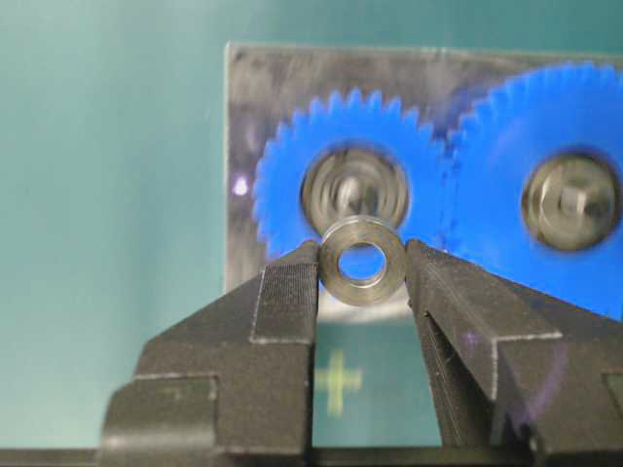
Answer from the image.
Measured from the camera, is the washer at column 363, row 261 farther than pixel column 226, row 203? no
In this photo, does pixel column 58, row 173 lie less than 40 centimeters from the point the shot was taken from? yes
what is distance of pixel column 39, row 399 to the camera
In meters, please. About 0.279 meters.
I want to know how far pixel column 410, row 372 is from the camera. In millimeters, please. The depth is 282 millimeters.
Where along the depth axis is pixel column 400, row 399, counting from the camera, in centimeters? Close to 28.4 centimeters.
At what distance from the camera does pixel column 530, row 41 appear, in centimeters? I'd estimate 26.1 centimeters.
